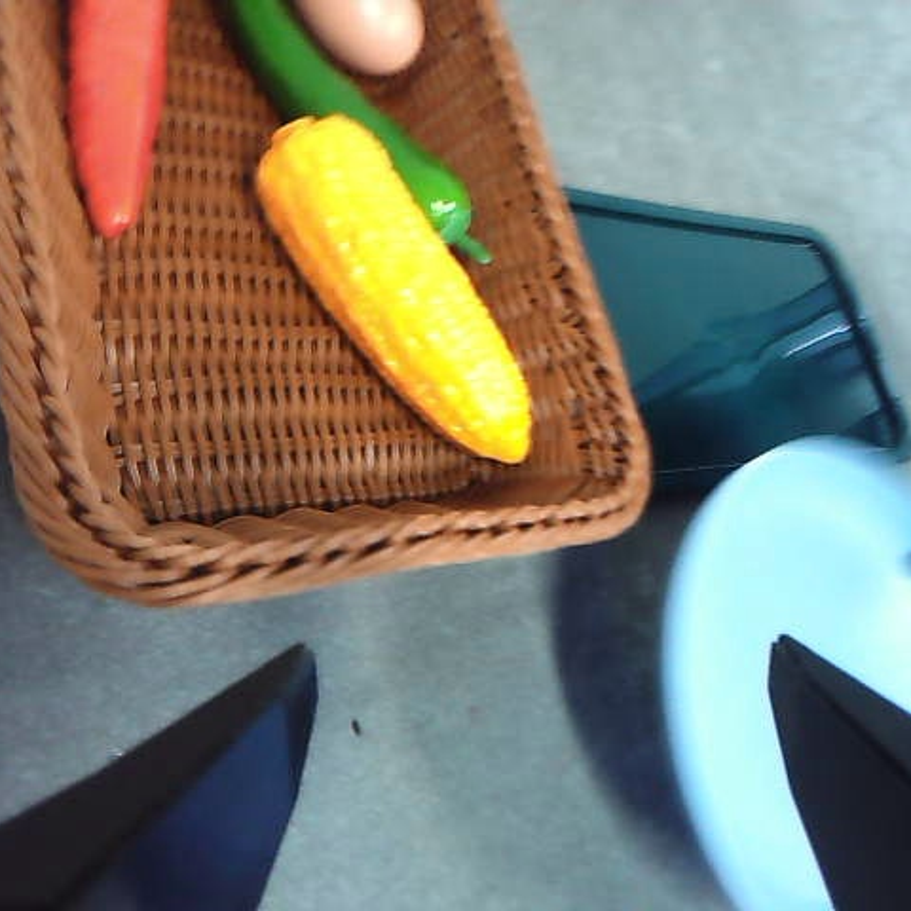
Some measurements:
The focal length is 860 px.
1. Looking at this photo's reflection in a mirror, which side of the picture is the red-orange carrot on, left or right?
right
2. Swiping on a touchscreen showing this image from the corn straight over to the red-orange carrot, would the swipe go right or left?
left
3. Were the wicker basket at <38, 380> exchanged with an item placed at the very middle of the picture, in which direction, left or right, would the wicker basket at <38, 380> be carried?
right
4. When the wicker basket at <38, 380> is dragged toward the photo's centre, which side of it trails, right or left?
left
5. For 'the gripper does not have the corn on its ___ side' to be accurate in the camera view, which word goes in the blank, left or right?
right
